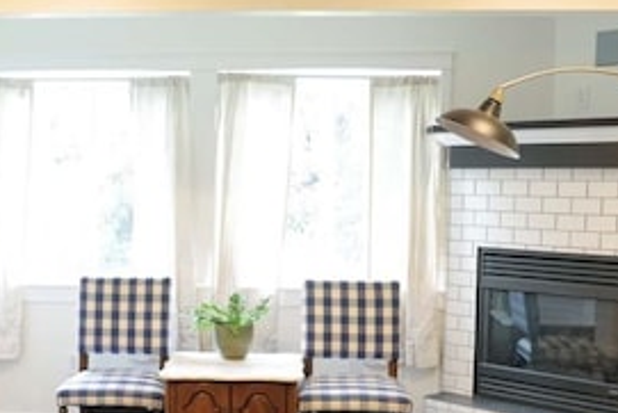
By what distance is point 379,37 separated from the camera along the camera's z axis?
559 cm

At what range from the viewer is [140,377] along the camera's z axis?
481 centimetres

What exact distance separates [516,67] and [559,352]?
1577 millimetres

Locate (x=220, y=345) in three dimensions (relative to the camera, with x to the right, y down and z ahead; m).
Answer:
(-0.44, 0.70, 4.85)

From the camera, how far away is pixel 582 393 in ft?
16.8

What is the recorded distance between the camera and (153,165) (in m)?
5.67

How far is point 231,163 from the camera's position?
562 centimetres

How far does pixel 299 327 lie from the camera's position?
18.6 feet

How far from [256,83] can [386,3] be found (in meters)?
1.76

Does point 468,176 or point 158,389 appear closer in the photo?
point 158,389

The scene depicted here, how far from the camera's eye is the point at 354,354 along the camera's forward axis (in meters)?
5.17

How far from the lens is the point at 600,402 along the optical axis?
16.6 ft

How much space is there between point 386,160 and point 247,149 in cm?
79

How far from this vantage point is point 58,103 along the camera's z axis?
5.70 metres

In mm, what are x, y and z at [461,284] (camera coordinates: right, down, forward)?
(839, 436, 5544)

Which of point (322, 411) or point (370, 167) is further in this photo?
point (370, 167)

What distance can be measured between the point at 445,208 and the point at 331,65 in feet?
3.36

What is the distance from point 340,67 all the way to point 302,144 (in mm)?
487

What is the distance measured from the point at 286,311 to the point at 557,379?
152 cm

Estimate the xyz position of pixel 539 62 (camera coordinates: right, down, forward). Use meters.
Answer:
(1.24, -0.77, 5.65)
